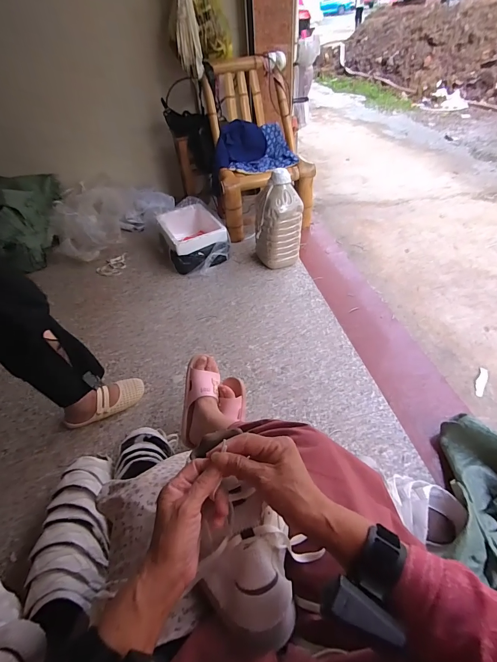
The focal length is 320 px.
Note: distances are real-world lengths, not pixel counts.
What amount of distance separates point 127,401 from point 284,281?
31.58 inches

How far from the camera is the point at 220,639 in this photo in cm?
37.2

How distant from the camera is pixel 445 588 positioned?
277mm

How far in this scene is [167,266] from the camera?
59.42 inches

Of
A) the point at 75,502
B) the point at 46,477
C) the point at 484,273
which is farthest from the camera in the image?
the point at 484,273

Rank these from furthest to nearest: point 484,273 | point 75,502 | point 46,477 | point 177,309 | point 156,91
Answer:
1. point 156,91
2. point 484,273
3. point 177,309
4. point 46,477
5. point 75,502

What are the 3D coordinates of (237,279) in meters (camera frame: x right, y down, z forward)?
(-0.048, -0.227, 1.435)

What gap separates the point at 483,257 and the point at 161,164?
74.35 inches

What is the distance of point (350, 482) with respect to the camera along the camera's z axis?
47.7 cm

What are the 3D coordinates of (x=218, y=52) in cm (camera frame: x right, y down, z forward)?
(-13.8, -127.6, 148.2)

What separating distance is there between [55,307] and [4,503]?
77.3 centimetres

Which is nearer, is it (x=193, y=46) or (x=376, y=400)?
(x=376, y=400)

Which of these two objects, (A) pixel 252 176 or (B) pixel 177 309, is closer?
(B) pixel 177 309

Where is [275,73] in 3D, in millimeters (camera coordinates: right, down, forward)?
(127, -1226, 1540)

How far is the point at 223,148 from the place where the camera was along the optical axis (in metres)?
1.556

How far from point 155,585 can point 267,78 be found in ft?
6.267

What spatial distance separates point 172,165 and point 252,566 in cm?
215.9

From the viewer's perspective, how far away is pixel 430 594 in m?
0.277

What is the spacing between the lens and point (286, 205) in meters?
1.302

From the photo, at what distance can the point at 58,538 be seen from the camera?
654mm

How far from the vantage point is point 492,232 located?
182.4 centimetres

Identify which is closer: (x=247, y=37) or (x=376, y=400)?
(x=376, y=400)

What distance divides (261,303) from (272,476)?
1.021 meters
